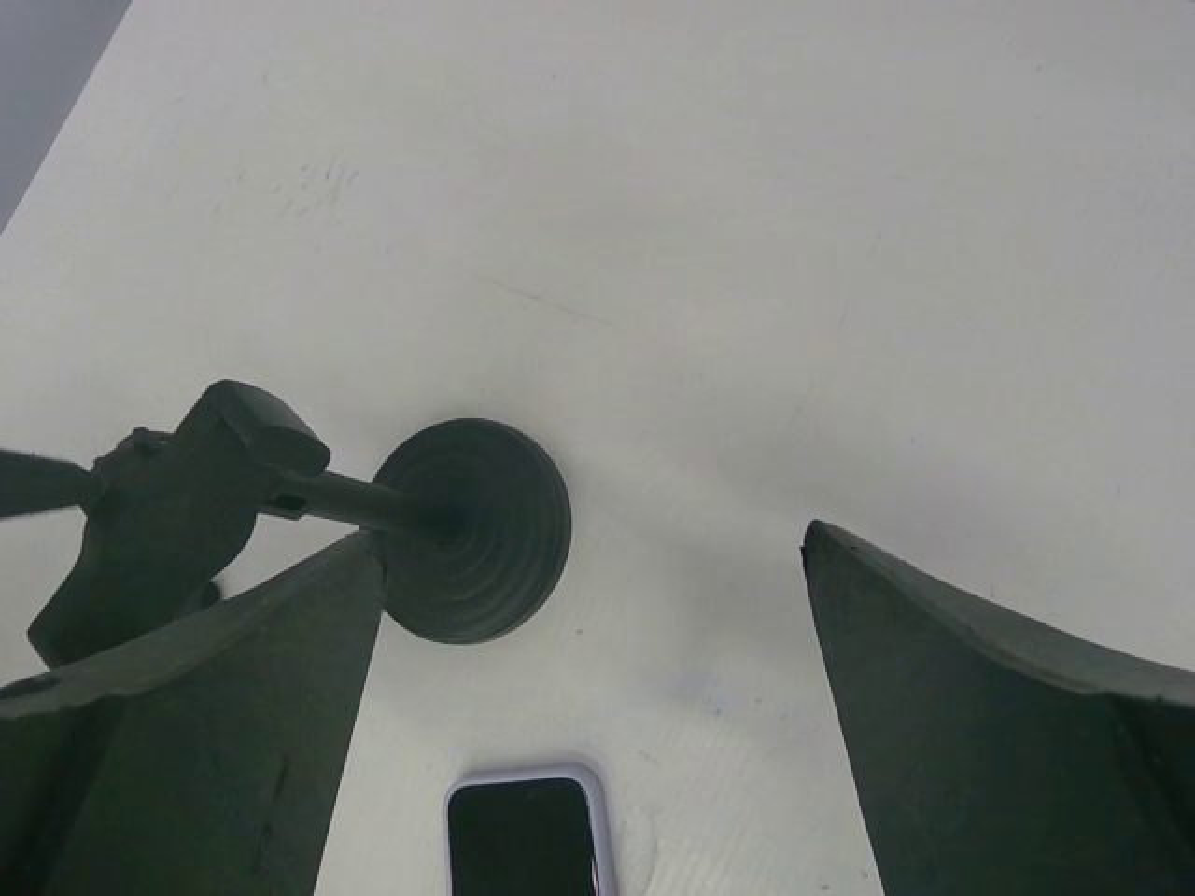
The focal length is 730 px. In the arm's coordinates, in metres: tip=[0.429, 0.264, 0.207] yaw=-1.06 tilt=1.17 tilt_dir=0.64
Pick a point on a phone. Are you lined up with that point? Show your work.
Phone: at (529, 831)
Where the gripper would land if it went straight down: (723, 604)
Gap right in the image ≈ -0.089 m
Gap up in the image ≈ -0.098 m
Image right, in the arm's axes = (cos(yaw), sin(yaw)) = (cos(-1.06), sin(-1.06)) = (0.489, -0.872)
Image up, in the arm's axes = (-sin(yaw), cos(yaw)) = (0.872, 0.489)
Move = gap right * image right + gap up * image up = -0.089 * (0.489, -0.872) + (-0.098) * (0.872, 0.489) = (-0.129, 0.030) m
New position = tip + move = (0.429, 0.264) + (-0.129, 0.030) = (0.300, 0.294) m
Length of the move = sqrt((-0.129)^2 + 0.030^2) = 0.132 m
Lined up (within 0.02 m)? 0.132 >= 0.02, so no
